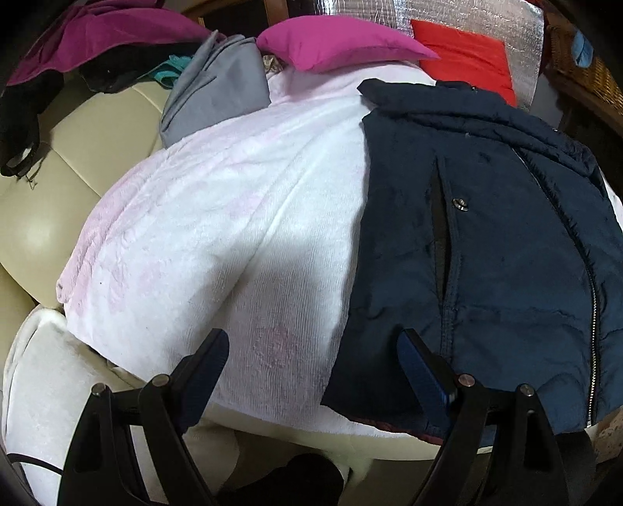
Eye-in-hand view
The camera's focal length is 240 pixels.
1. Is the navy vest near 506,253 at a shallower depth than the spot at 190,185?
Yep.
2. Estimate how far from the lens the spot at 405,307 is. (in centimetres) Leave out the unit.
13.2
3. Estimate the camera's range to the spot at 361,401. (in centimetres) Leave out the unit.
11.6
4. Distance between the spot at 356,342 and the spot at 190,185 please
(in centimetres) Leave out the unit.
29.0
